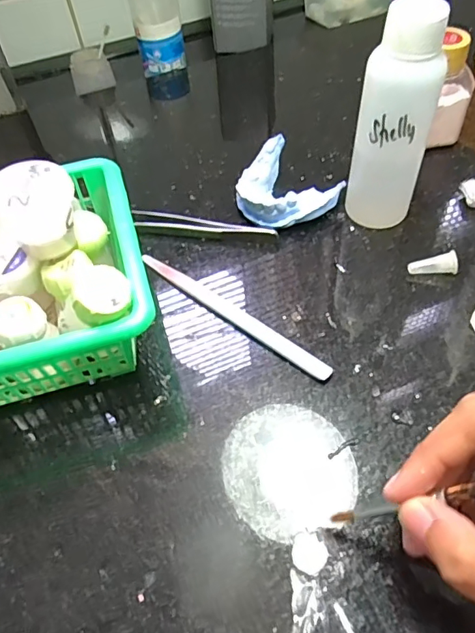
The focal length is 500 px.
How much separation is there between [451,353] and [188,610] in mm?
173

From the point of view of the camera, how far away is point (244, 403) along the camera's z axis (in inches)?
9.79

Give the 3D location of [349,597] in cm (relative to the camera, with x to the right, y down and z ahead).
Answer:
(4.4, 11.0, 19.4)

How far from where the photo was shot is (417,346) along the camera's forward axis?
0.858ft

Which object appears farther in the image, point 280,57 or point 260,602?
point 280,57

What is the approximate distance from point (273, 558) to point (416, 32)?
24.4 centimetres

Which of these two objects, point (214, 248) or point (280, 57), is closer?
point (214, 248)

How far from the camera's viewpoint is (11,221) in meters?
0.221

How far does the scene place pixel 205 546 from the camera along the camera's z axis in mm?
209

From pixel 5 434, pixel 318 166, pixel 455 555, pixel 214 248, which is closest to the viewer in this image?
pixel 455 555

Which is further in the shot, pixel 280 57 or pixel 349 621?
pixel 280 57

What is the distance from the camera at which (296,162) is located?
364 millimetres

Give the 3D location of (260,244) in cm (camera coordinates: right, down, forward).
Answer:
(1.4, -4.6, 31.4)

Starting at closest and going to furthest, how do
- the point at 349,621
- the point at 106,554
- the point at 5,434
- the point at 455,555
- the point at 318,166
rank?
the point at 455,555 < the point at 349,621 < the point at 106,554 < the point at 5,434 < the point at 318,166

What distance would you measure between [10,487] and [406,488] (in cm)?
17.5

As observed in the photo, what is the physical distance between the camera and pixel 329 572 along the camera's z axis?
0.200 meters

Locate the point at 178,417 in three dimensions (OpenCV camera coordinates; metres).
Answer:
(-0.029, 0.050, 0.246)

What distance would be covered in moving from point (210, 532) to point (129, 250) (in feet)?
0.441

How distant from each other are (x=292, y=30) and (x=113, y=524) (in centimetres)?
54.5

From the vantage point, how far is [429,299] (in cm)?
28.1

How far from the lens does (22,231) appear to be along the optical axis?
0.225 m

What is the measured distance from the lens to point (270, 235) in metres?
0.312

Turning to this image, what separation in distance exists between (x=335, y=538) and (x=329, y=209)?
0.650 ft
